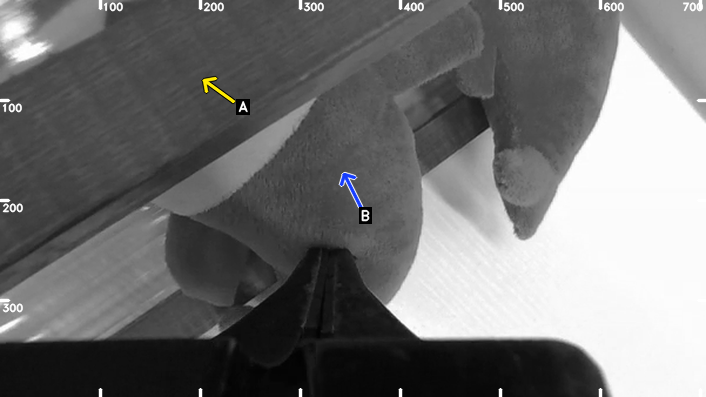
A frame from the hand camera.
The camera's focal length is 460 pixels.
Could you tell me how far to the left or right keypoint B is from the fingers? right by 0.2 inches
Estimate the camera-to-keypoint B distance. 5.0 inches
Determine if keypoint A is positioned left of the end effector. yes
